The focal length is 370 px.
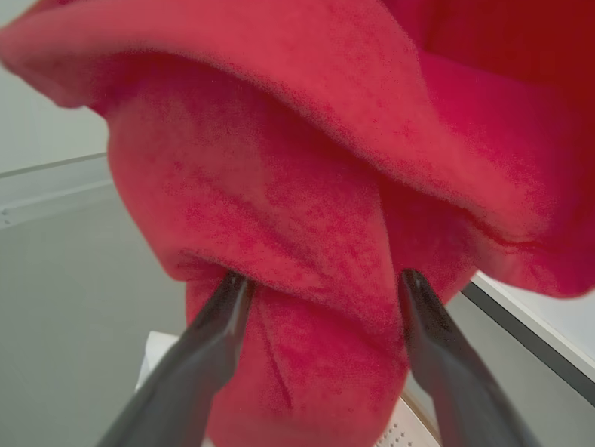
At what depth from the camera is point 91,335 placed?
572 mm

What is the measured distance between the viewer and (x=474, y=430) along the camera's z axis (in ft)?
0.20

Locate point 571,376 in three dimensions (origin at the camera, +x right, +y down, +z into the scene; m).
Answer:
(0.477, 0.264, 0.580)

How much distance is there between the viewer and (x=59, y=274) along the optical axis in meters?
0.64

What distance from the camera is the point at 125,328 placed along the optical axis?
0.60 metres

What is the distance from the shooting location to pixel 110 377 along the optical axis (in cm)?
52.5

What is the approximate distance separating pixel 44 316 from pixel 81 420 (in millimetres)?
182

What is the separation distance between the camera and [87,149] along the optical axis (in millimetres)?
686

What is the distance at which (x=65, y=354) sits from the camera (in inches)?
20.70

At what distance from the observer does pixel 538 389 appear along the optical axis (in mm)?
560

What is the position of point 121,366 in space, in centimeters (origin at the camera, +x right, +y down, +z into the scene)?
(-25.8, 20.9, 54.7)

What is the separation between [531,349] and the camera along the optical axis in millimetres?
623

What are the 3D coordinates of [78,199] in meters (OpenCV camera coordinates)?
(-0.413, -0.044, 0.741)
